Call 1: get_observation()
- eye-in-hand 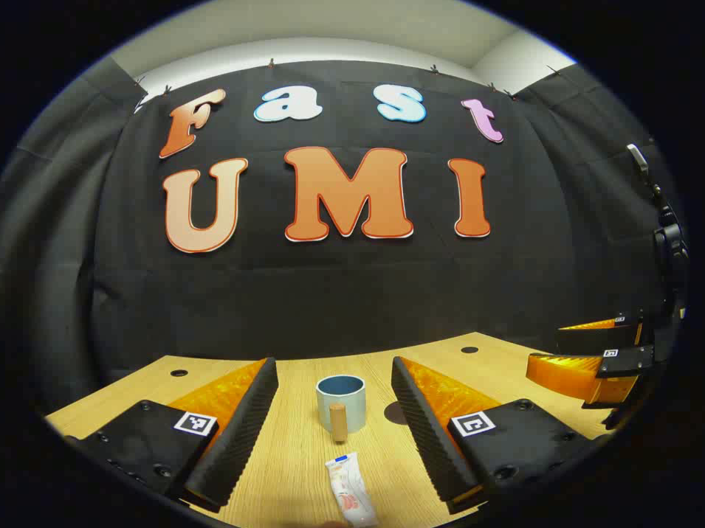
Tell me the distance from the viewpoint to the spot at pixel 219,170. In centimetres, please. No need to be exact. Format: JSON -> {"answer_cm": 63}
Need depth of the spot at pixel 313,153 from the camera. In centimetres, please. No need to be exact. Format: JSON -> {"answer_cm": 66}
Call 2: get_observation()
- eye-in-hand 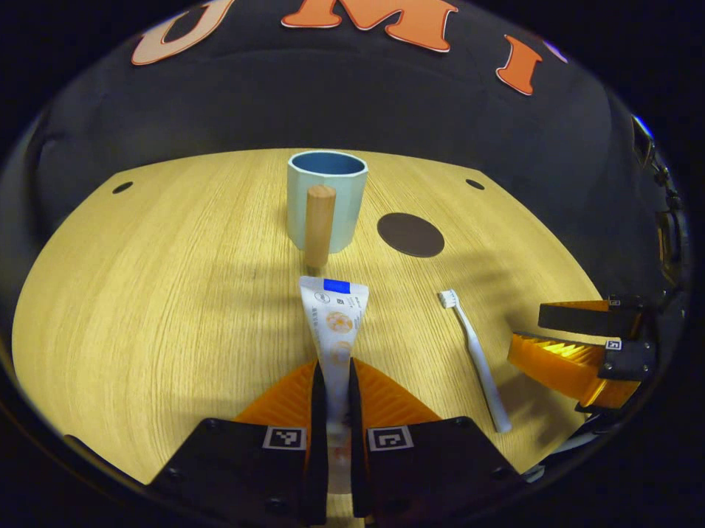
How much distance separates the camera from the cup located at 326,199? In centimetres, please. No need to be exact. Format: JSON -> {"answer_cm": 14}
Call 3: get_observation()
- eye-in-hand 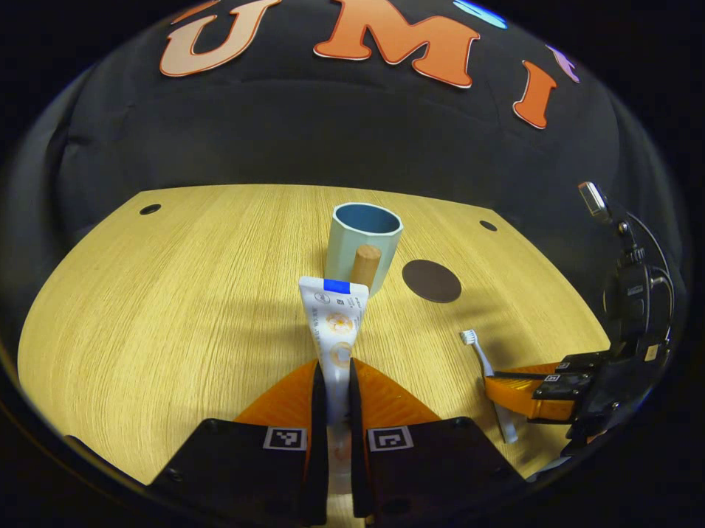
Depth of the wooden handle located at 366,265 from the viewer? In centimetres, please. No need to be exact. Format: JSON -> {"answer_cm": 17}
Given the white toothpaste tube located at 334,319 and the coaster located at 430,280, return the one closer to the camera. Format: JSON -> {"answer": "white toothpaste tube"}
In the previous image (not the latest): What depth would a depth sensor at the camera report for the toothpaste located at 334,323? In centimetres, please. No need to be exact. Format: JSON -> {"answer_cm": 14}
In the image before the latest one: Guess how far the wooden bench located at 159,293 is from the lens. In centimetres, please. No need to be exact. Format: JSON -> {"answer_cm": 16}
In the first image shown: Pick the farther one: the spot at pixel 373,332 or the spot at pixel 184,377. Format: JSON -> {"answer": "spot at pixel 373,332"}
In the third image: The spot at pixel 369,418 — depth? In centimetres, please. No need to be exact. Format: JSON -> {"answer_cm": 8}
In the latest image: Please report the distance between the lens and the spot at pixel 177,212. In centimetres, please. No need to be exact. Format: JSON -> {"answer_cm": 35}
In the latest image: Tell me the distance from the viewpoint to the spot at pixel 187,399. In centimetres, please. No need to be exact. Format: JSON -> {"answer_cm": 12}
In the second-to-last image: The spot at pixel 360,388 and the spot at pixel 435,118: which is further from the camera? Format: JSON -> {"answer": "spot at pixel 435,118"}
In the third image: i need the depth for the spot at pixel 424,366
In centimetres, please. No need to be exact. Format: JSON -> {"answer_cm": 19}
